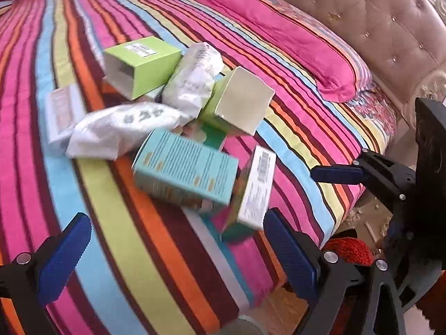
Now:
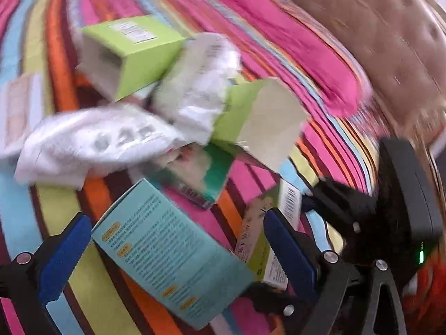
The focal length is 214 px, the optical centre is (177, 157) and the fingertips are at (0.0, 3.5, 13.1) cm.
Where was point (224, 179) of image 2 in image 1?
[218, 148]
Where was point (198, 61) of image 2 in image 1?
[190, 62]
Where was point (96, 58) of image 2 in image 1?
[116, 71]
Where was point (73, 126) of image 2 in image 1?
[107, 114]
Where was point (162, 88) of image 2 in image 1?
[168, 86]
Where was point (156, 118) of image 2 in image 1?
[165, 106]
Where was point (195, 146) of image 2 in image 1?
[193, 125]
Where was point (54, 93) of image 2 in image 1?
[85, 99]
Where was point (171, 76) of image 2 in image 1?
[174, 77]
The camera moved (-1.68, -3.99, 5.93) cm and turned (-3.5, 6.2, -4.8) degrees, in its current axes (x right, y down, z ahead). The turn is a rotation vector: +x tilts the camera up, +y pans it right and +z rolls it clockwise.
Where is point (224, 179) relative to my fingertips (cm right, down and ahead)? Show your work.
Match in image 1: (218, 148)
Lens distortion: small
Corrected for the turn = (218, 148) rotated by (3.5, -6.2, 4.8) degrees = (196, 138)
Parallax in y = 138 − 179 = -41 px
Pixels from centre = 138 − 157 = -19 px
Depth = (focal length × move down − pixels from centre × move ahead) ÷ parallax = (214 × (-3.99) − (-19) × 5.93) ÷ (-41) = (-853.86 − (-112.67)) ÷ (-41) = -741.19 ÷ (-41) = 18.1 cm
Right of the camera = (x − centre x) × depth ÷ focal length = (224 − 177) × 18.1 ÷ 214 = 4.0 cm
Down from the camera = (y − centre y) × depth ÷ focal length = (179 − 157) × 18.1 ÷ 214 = 1.9 cm
Offset = (right, down, depth) − fingertips = (4.0, 1.9, 18.1) − (0.0, 3.5, 13.1) = (4.0, -1.6, 5.0) cm
Would the fingertips close on that exact spot? no
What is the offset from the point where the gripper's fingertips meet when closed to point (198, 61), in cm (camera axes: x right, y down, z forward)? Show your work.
Match in image 1: (190, 62)
Lens distortion: small
Corrected for the turn = (190, 62) rotated by (3.5, -6.2, 4.8) degrees = (176, 47)
Parallax in x = 176 − 198 = -22 px
Pixels from centre = 176 − 177 = -1 px
Depth = (focal length × move right − pixels from centre × move ahead) ÷ parallax = (214 × (-1.68) − (-1) × 5.93) ÷ (-22) = (-359.52 − (-5.93)) ÷ (-22) = -353.59 ÷ (-22) = 16.1 cm
Right of the camera ≈ 1.7 cm
Down from the camera ≈ -7.8 cm
Offset = (right, down, depth) − fingertips = (1.7, -7.8, 16.1) − (0.0, 3.5, 13.1) = (1.7, -11.3, 3.0) cm
Would the fingertips close on that exact spot? no
